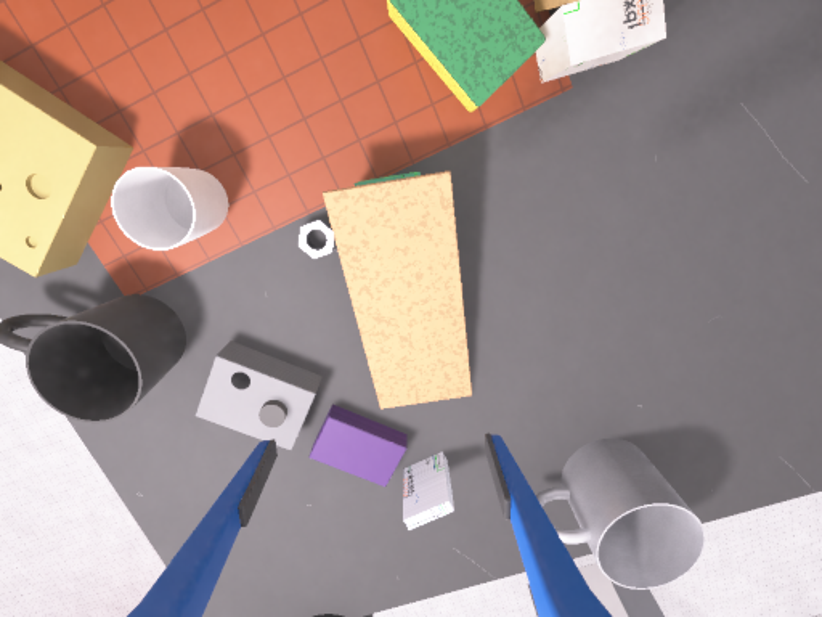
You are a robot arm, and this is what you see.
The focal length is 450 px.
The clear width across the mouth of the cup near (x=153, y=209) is 5 centimetres.
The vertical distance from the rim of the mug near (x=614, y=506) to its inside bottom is 8 centimetres.
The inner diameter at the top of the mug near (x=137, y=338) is 7 centimetres.
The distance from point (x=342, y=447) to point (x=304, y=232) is 18 centimetres.
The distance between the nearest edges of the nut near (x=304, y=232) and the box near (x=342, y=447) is 13 centimetres.
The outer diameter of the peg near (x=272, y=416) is 2 centimetres.
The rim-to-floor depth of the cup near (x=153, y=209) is 6 centimetres.
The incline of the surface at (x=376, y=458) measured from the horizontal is 0 degrees.
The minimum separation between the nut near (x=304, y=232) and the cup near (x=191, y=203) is 6 centimetres.
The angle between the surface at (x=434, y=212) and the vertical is 73 degrees.
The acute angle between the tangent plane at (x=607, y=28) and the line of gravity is 90 degrees.
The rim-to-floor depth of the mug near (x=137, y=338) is 7 centimetres.
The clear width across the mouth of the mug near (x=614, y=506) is 8 centimetres.
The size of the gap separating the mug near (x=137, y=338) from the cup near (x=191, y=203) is 6 centimetres.
